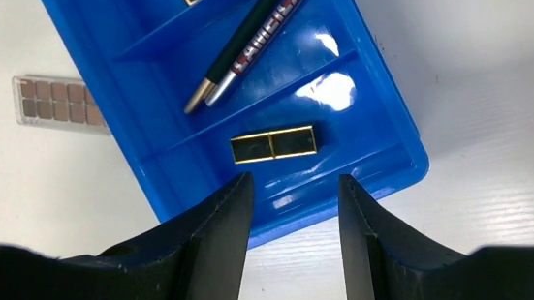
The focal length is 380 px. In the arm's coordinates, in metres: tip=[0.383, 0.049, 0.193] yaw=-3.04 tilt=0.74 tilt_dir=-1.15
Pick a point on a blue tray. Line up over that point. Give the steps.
Blue tray: at (141, 47)
Spot straight below the gripper: (361, 121)
Gap right in the picture ≈ -0.166 m
Gap up in the picture ≈ 0.058 m
Picture right, in the arm's axes = (cos(yaw), sin(yaw)) = (cos(-3.04), sin(-3.04)) = (-0.995, -0.101)
Picture up, in the arm's axes = (-sin(yaw), cos(yaw)) = (0.101, -0.995)
Move = gap right × picture right + gap up × picture up = -0.166 × (-0.995, -0.101) + 0.058 × (0.101, -0.995) = (0.171, -0.041) m
Target = tip + move = (0.383, 0.049) + (0.171, -0.041) = (0.554, 0.008) m
Length of the move = √(0.171² + (-0.041)²) = 0.176 m
Lined up already (within 0.02 m)? 0.176 ≥ 0.02, so no
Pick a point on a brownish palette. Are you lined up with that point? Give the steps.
Brownish palette: at (49, 102)
Spot straight below the gripper: (361, 121)
Gap right in the picture ≈ -0.322 m
Gap up in the picture ≈ 0.007 m
Picture right, in the arm's axes = (cos(yaw), sin(yaw)) = (cos(-3.04), sin(-3.04)) = (-0.995, -0.101)
Picture up, in the arm's axes = (-sin(yaw), cos(yaw)) = (0.101, -0.995)
Move = gap right × picture right + gap up × picture up = -0.322 × (-0.995, -0.101) + 0.007 × (0.101, -0.995) = (0.321, 0.026) m
Target = tip + move = (0.383, 0.049) + (0.321, 0.026) = (0.704, 0.075) m
Length of the move = √(0.321² + 0.026²) = 0.322 m
Lined up (within 0.02 m)? 0.322 ≥ 0.02, so no
